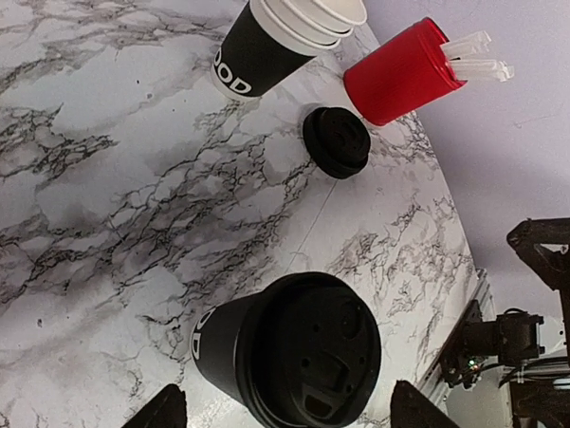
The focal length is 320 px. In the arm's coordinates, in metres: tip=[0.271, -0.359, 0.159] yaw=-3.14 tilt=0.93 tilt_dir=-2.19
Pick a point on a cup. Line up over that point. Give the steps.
Cup: at (408, 73)
Spot straight below the gripper: (160, 356)
Gap right in the image ≈ 0.241 m
Gap up in the image ≈ 0.322 m
Image right, in the arm's axes = (cos(yaw), sin(yaw)) = (cos(-3.14), sin(-3.14)) = (-1.000, -0.002)
Image up, in the arm's axes = (-sin(yaw), cos(yaw)) = (0.002, -1.000)
Move = gap right × image right + gap up × image up = 0.241 × (-1.000, -0.002) + 0.322 × (0.002, -1.000) = (-0.240, -0.322) m
Goal = tip + move = (0.271, -0.359) + (-0.240, -0.322) = (0.031, -0.681) m
Distance to move = √((-0.240)² + (-0.322)²) = 0.402 m
Lined up before moving (within 0.02 m)? 0.402 ≥ 0.02, so no
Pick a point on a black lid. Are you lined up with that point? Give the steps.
Black lid: at (337, 138)
Spot straight below the gripper: (160, 356)
Gap right in the image ≈ 0.166 m
Gap up in the image ≈ 0.222 m
Image right, in the arm's axes = (cos(yaw), sin(yaw)) = (cos(-3.14), sin(-3.14)) = (-1.000, -0.002)
Image up, in the arm's axes = (-sin(yaw), cos(yaw)) = (0.002, -1.000)
Move = gap right × image right + gap up × image up = 0.166 × (-1.000, -0.002) + 0.222 × (0.002, -1.000) = (-0.166, -0.222) m
Goal = tip + move = (0.271, -0.359) + (-0.166, -0.222) = (0.105, -0.581) m
Distance to move = √((-0.166)² + (-0.222)²) = 0.277 m
Lined up (within 0.02 m)? 0.277 ≥ 0.02, so no
